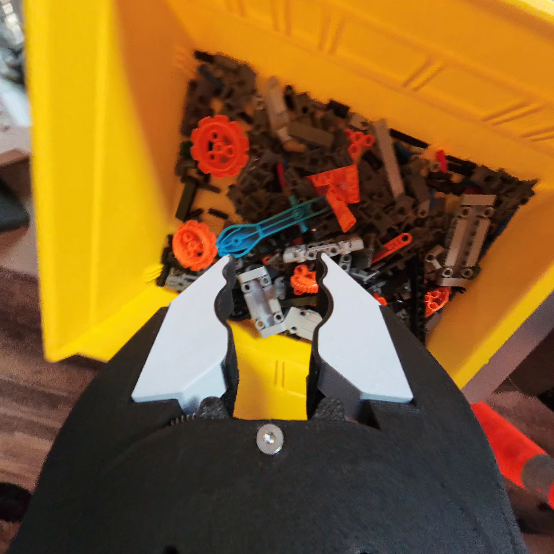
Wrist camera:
Estimate how far from the lens pixel x=529, y=65 is. Report lengths in centimetres. Round it.
=> 9
Find the depth of pixel x=107, y=52. Report lengths in centimetres. Round it.
=> 10
What's the depth of pixel x=168, y=3 in this frame (centimetres)? Round it.
=> 12
i need the depth for pixel x=281, y=343
Report lengths in centimetres. Round it.
=> 21
Depth to pixel x=11, y=459, please. Report lengths in centimetres. Round it.
=> 159
Is pixel x=147, y=276 less than 10 cm away from where the picture was taken? (yes/no)
=> no
